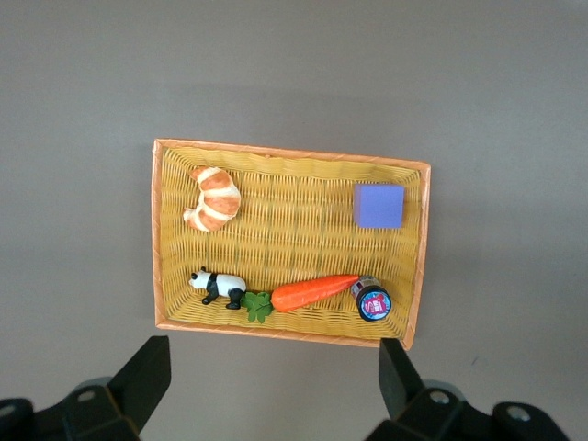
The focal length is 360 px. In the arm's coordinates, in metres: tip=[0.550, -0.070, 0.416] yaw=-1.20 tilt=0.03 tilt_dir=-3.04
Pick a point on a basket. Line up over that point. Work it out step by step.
Basket: pixel (292, 231)
Going straight down, the gripper lands at: (292, 233)
Offset right in the picture ≈ -0.001 m
Offset up in the picture ≈ 0.001 m
Picture right, in the arm's axes = (cos(yaw), sin(yaw)) = (cos(-1.20), sin(-1.20)) = (0.362, -0.932)
Picture up, in the arm's axes = (-sin(yaw), cos(yaw)) = (0.932, 0.362)
Move = offset right * picture right + offset up * picture up = -0.001 * (0.362, -0.932) + 0.001 * (0.932, 0.362) = (0.001, 0.001) m
New position = tip + move = (0.550, -0.070) + (0.001, 0.001) = (0.551, -0.069) m
Length of the move = sqrt(0.001^2 + 0.001^2) = 0.001 m
Already lined up (within 0.02 m)? 0.001 < 0.02, so yes
